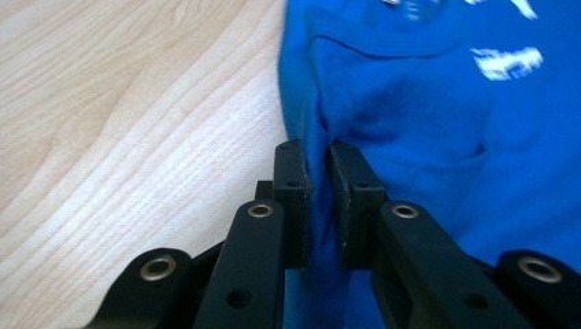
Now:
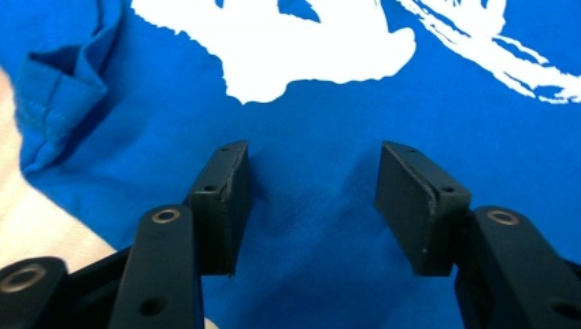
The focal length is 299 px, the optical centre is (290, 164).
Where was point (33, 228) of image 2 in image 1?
[187, 168]
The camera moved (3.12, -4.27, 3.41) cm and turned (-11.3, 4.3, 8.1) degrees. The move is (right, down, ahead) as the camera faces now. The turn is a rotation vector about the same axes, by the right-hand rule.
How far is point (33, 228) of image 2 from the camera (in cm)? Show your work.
Same point in image 1: (187, 168)
Lens distortion: small
Corrected for the turn = (187, 168) rotated by (11.3, -4.3, -8.1) degrees = (157, 125)
Parallax in x = 157 - 33 = 124 px
Pixels from centre = 157 - 290 = -133 px
Depth = (focal length * move right - pixels from centre * move ahead) / parallax = (299 * 3.12 - (-133) * 3.41) / 124 = (932.88 - (-453.53)) / 124 = 1386.41 / 124 = 11.2 cm
